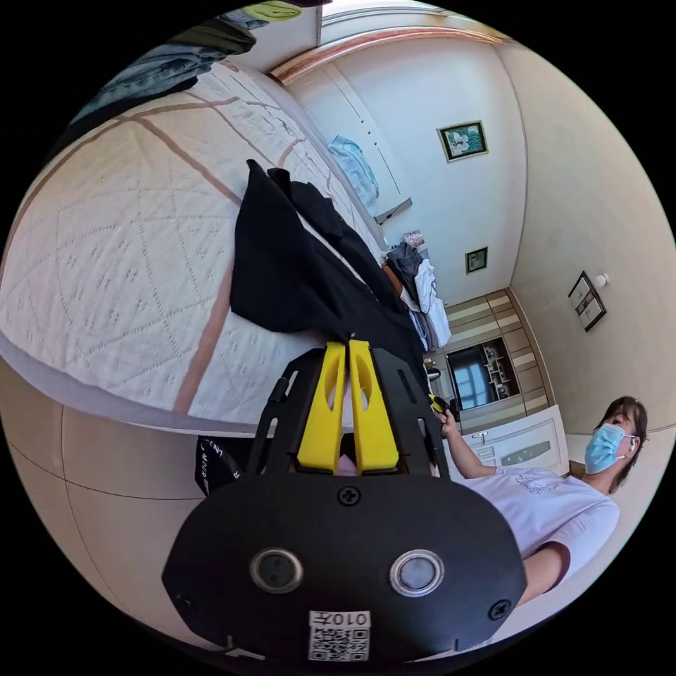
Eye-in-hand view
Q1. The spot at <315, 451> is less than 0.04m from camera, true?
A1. No

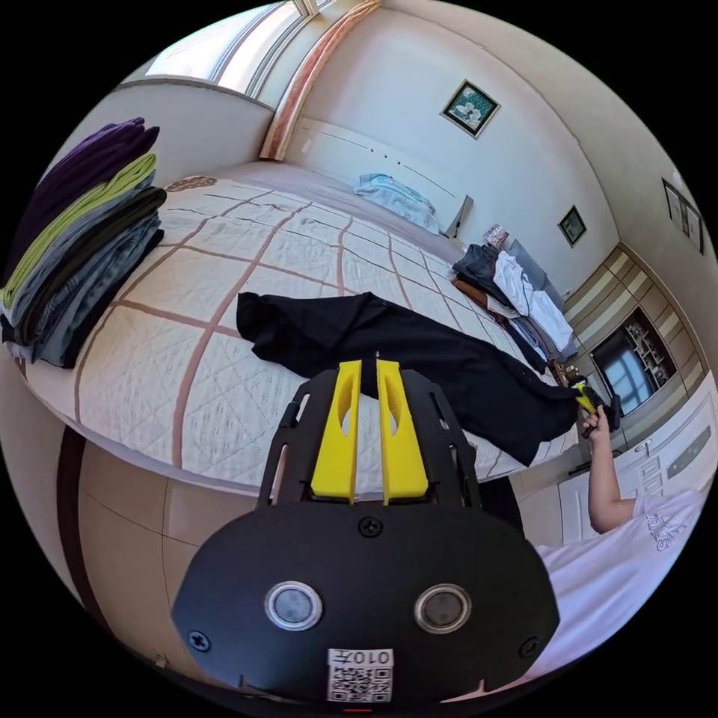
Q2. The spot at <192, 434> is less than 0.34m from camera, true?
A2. Yes

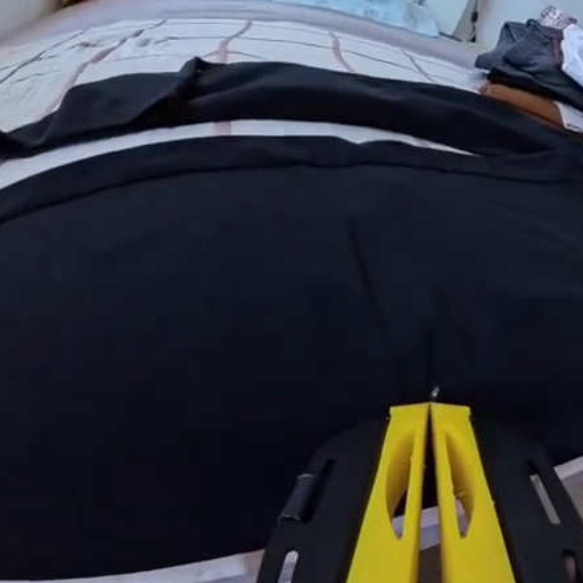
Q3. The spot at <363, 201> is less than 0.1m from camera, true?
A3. No

